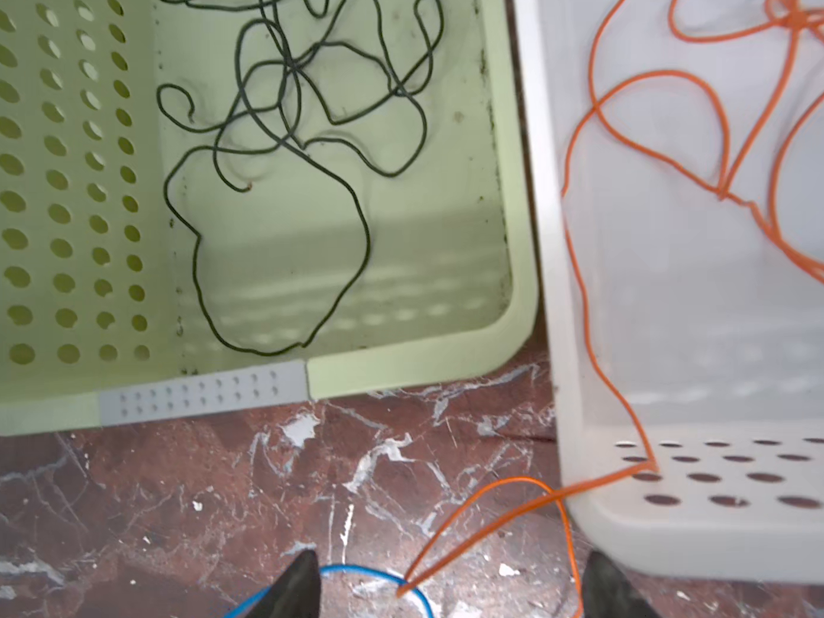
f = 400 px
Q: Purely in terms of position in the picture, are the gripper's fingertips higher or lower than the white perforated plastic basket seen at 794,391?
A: In the picture, the gripper's fingertips appear lower than the white perforated plastic basket seen at 794,391.
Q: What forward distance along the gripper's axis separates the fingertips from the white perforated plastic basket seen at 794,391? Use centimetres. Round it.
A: About 7 cm.
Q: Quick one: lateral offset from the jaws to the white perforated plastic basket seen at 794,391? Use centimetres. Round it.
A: Approximately 13 cm to the right.
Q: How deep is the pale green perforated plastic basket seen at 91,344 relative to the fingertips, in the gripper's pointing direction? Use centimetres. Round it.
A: That'd be 10 cm.
